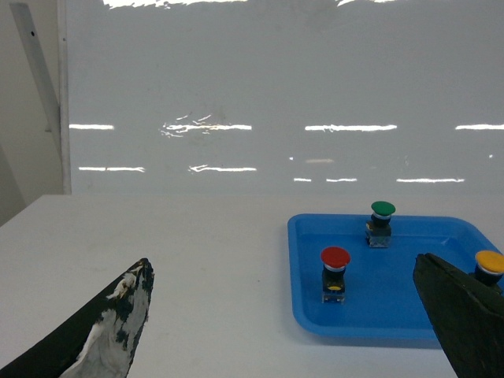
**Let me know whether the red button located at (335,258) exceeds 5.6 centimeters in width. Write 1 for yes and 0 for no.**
0

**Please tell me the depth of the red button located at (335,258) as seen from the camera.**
The range from the camera to the red button located at (335,258) is 16.2 inches.

